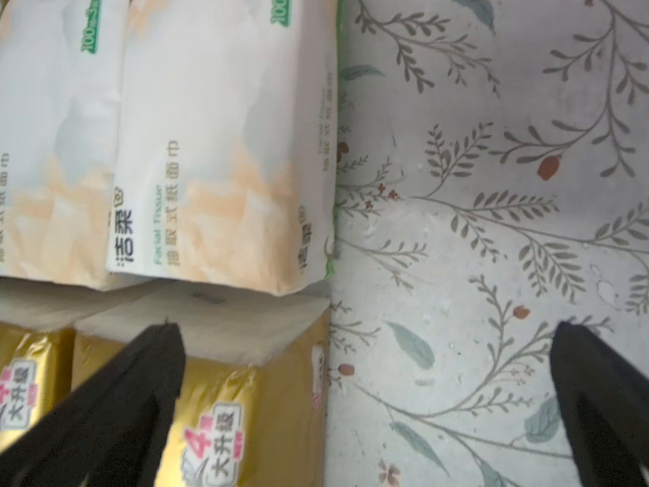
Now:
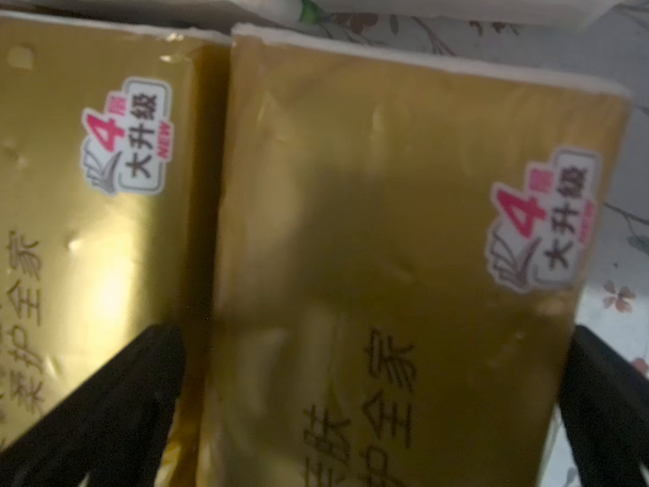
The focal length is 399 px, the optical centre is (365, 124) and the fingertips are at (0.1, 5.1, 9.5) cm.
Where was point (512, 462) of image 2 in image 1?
out of view
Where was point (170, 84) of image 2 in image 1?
[37, 360]
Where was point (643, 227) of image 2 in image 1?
[399, 415]
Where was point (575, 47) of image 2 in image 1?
[341, 278]
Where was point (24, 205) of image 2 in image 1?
out of view
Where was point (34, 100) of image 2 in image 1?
out of view
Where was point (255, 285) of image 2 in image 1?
out of view
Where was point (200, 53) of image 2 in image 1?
[59, 335]
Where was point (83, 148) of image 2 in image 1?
out of view
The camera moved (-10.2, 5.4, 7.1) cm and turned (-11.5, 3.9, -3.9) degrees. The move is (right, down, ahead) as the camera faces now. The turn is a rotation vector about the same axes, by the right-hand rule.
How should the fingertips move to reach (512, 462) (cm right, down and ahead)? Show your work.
Match in image 1: out of view, so can't triangulate
Estimated depth ≈ 7.8 cm
Right of the camera ≈ 2.9 cm
Down from the camera ≈ 6.2 cm
Offset = (right, down, depth) - fingertips = (2.9, 6.2, 7.8) - (0.1, 5.1, 9.5) = (2.8, 1.1, -1.7) cm
Between the fingers? maybe
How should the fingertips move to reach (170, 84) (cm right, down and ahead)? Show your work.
Match in image 1: (37, 360)
Lens distortion: small, but non-square pixels can throw off triangulation
Estimated depth ≈ 9.1 cm
Right of the camera = (x - centre x) * depth / focal length = (170 - 365) * 9.1 / 399 = -4.4 cm
Down from the camera = (y - centre y) * depth / focal length = (84 - 124) * 9.1 / 399 = -0.9 cm
Offset = (right, down, depth) - fingertips = (-4.4, -0.9, 9.1) - (0.1, 5.1, 9.5) = (-4.5, -6.0, -0.4) cm
Between the fingers? no
